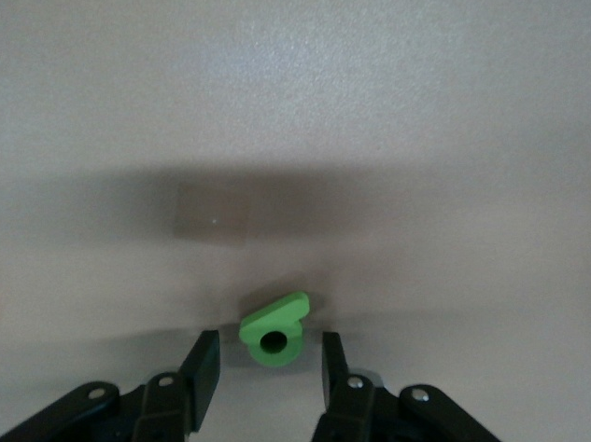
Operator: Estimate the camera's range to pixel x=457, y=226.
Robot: 15.0 cm
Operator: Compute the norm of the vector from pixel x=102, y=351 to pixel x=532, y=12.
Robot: 22.4 cm
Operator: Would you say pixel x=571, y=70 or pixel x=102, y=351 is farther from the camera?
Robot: pixel x=102, y=351
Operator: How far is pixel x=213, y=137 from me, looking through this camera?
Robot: 14.2 cm
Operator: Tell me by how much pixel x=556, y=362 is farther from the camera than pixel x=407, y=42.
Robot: 3.0 cm
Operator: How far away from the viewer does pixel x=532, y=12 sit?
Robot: 13.2 cm
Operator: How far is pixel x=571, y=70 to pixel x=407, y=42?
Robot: 6.5 cm
